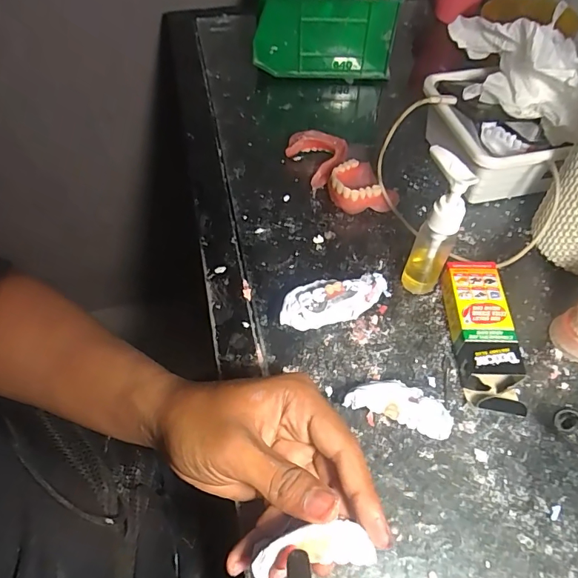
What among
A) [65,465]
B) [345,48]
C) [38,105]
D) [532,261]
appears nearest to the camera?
[65,465]

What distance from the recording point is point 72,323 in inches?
12.94

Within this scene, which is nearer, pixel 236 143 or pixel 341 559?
pixel 341 559

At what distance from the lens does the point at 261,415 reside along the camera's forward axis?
0.239 m

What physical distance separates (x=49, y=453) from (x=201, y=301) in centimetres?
76.6

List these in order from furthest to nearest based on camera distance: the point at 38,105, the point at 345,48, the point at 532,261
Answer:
the point at 38,105 → the point at 345,48 → the point at 532,261

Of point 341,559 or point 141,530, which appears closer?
point 341,559

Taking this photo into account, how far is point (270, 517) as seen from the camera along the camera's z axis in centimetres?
23.3

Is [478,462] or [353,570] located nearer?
[353,570]

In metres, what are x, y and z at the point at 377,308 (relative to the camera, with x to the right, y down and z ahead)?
(0.072, 0.017, 0.357)

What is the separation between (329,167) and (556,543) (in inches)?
13.81

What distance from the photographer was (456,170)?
0.948 ft

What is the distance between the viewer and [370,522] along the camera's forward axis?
8.26 inches

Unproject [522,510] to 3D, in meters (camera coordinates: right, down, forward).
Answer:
(0.148, 0.141, 0.267)

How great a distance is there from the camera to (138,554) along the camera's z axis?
0.324 m

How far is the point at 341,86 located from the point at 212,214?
0.264 meters

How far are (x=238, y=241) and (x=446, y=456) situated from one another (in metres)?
0.250

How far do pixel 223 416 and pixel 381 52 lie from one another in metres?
0.480

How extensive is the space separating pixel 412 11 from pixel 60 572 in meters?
0.778

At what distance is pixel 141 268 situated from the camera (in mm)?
1048

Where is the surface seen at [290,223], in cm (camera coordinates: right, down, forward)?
(0.1, -6.0, 41.5)

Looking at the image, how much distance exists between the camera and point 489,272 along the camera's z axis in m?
0.349

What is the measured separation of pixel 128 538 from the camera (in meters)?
0.322
